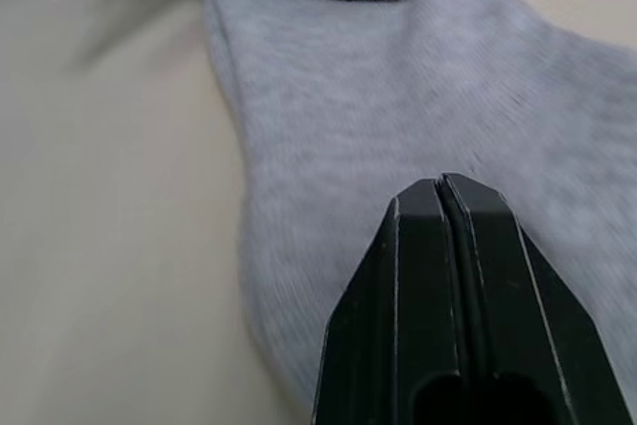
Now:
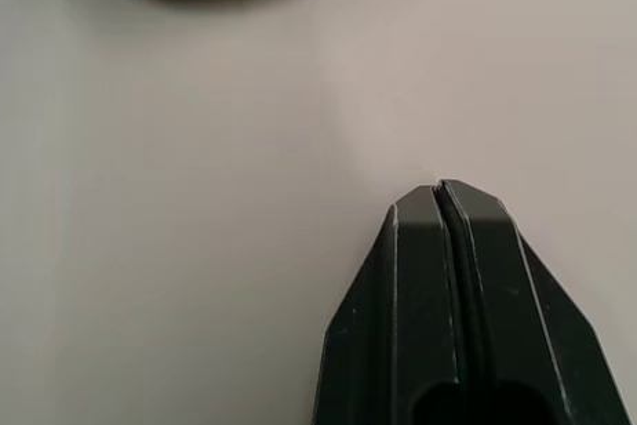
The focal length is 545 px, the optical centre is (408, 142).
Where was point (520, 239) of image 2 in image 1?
on the gripper
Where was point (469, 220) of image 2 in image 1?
on the gripper
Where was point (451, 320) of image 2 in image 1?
on the gripper
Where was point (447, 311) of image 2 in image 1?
on the gripper
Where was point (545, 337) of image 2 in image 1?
on the gripper
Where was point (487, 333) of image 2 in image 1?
on the gripper
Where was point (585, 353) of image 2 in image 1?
on the gripper
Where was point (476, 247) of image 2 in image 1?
on the gripper
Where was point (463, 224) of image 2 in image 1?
on the gripper
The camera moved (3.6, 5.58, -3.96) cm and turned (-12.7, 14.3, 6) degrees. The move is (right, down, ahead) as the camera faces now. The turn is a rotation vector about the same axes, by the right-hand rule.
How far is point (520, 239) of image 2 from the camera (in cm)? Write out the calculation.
Same point in image 1: it moves with the camera, so can't triangulate
Depth ~ 7.2 cm
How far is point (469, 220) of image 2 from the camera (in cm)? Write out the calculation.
Same point in image 1: it moves with the camera, so can't triangulate
Depth ~ 7.3 cm
